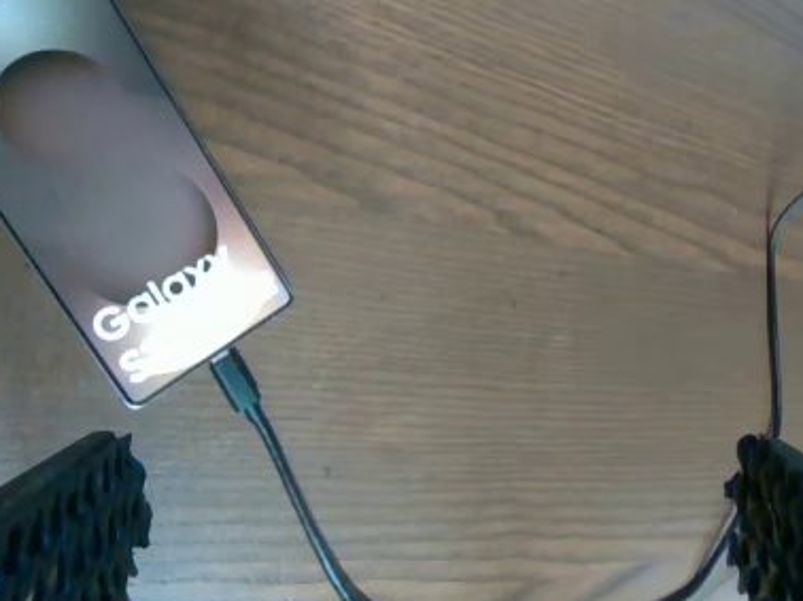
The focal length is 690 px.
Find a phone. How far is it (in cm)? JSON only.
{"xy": [20, 60], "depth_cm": 25.3}
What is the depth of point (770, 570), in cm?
9.0
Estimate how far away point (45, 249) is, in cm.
25.2
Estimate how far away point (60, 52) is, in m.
0.261
